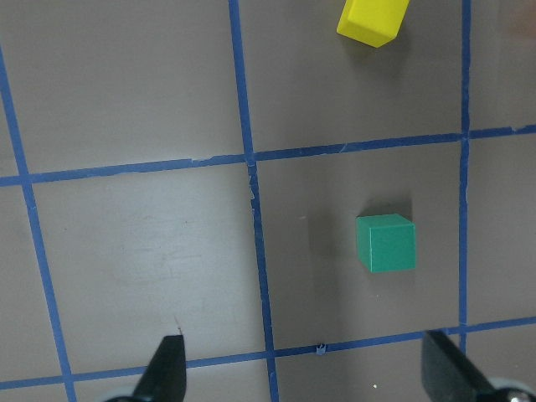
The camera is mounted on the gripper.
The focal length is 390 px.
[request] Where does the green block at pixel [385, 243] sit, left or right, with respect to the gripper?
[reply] right
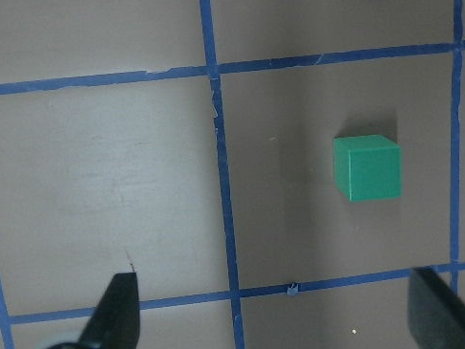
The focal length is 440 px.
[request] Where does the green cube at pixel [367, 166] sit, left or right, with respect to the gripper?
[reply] right
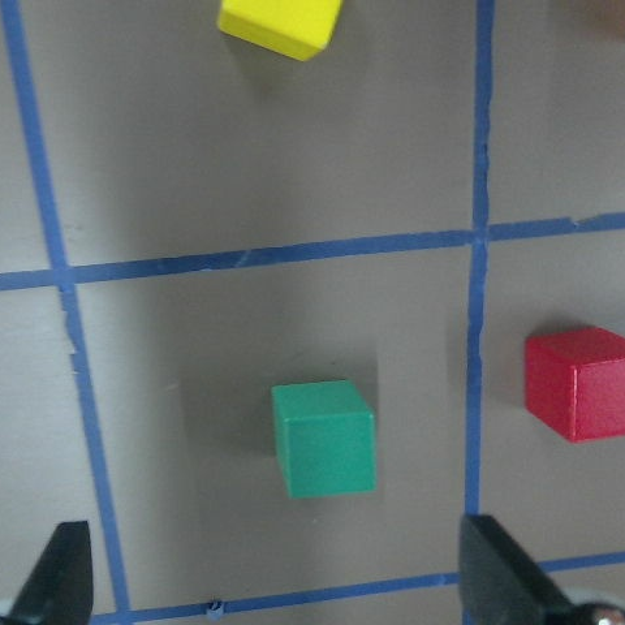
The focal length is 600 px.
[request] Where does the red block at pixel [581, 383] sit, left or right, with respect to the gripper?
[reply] right
